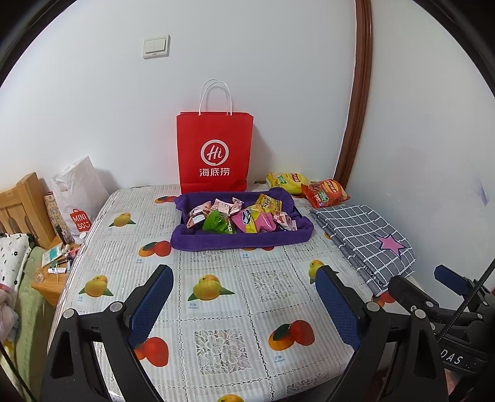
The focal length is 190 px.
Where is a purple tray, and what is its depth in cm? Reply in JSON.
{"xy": [184, 239], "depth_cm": 40.7}
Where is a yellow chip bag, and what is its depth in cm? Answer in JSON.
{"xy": [291, 182], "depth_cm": 69.1}
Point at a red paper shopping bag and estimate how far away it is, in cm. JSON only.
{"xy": [213, 141], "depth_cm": 53.2}
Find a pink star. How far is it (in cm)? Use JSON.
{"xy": [389, 243], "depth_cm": 44.6}
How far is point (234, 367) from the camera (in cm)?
21.7
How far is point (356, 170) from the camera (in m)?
0.742
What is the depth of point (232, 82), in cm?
52.7
